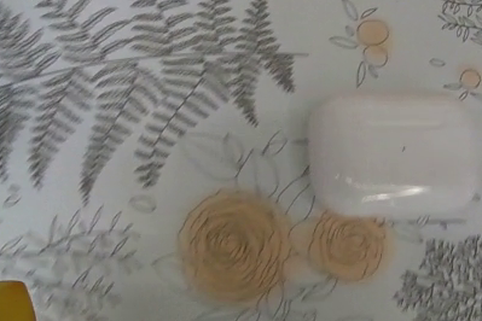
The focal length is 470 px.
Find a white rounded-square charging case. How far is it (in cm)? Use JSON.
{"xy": [390, 155], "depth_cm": 16.4}
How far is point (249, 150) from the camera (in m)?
0.18
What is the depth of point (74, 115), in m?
0.17
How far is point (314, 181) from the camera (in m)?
0.17
